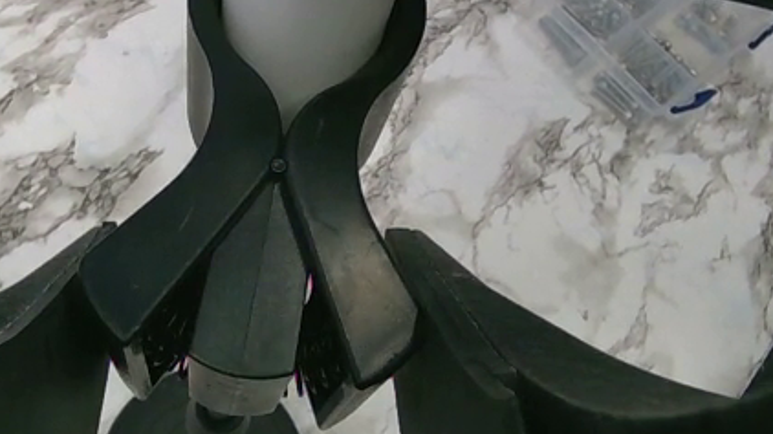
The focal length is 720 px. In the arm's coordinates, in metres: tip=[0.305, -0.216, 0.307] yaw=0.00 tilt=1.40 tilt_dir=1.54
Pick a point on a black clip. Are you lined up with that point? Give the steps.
Black clip: at (284, 169)
Going straight down, the gripper lands at: (261, 249)
Offset right in the image ≈ -0.001 m
Offset up in the image ≈ -0.001 m
Image right, in the arm's axes = (cos(yaw), sin(yaw)) = (cos(0.00), sin(0.00)) = (1.000, 0.000)
Image up, in the arm's axes = (-sin(yaw), cos(yaw)) = (0.000, 1.000)
Move = offset right * image right + offset up * image up = -0.001 * (1.000, 0.000) + (-0.001) * (0.000, 1.000) = (-0.001, -0.001) m
New position = tip + move = (0.305, -0.216) + (-0.001, -0.001) = (0.304, -0.217) m
Length of the move = sqrt((-0.001)^2 + (-0.001)^2) = 0.001 m
Lined up (within 0.02 m)? 0.001 < 0.02, so yes
